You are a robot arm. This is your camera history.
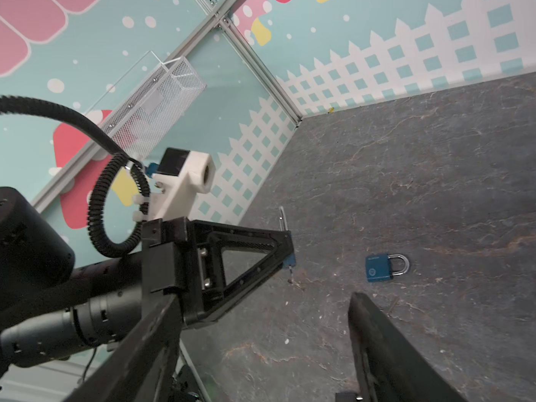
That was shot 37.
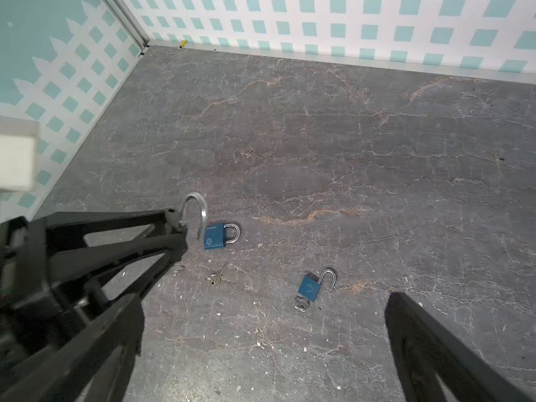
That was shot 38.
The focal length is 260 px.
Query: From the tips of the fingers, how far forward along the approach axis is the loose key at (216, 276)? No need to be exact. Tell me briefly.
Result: The approach depth from the fingertips to the loose key at (216, 276) is about 233 mm.
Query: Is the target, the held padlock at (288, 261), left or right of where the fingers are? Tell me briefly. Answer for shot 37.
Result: To grasp the held padlock at (288, 261), the jaws have to slide right.
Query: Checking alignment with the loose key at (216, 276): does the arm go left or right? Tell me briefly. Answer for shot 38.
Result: To bring the tool in line with the loose key at (216, 276), nudge it left.
